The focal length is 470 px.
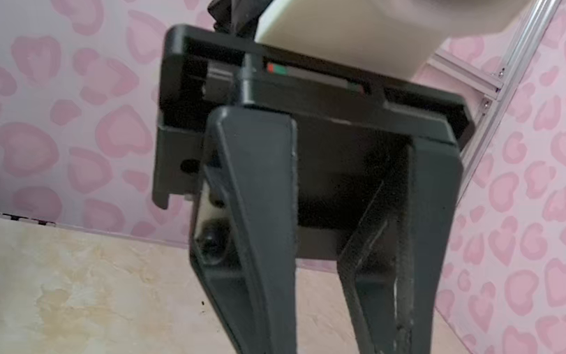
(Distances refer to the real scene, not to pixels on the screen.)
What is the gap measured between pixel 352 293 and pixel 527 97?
0.785m

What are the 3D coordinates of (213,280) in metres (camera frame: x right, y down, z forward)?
(-0.020, 0.031, 0.152)

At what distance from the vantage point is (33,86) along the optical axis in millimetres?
699

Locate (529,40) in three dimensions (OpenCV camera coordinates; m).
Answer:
(0.450, -0.233, 0.801)

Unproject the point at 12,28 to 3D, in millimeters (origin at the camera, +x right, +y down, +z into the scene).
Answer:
(-317, -165, 671)

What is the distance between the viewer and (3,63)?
68.4 cm

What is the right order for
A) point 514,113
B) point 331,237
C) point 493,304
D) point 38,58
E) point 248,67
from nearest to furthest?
point 248,67, point 331,237, point 38,58, point 493,304, point 514,113

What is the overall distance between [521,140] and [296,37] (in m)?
0.774

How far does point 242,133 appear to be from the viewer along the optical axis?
12.6 cm

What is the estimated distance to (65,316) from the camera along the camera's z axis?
542mm

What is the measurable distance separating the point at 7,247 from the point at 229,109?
57.6 cm

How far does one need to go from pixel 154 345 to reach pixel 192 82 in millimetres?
452

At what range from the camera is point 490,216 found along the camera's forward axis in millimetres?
816

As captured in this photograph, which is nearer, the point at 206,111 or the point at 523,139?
the point at 206,111

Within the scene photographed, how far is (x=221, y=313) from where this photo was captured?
14.4 centimetres

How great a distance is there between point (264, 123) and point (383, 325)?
0.234ft

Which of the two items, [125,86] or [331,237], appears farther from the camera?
[125,86]

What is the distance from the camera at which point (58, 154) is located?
73.5cm

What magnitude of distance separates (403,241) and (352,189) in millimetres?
37

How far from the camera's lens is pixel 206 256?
0.155m

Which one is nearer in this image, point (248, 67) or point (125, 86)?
point (248, 67)

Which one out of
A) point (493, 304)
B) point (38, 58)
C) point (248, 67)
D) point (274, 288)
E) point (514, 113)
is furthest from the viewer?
point (514, 113)

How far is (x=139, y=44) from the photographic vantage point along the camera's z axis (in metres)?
0.707
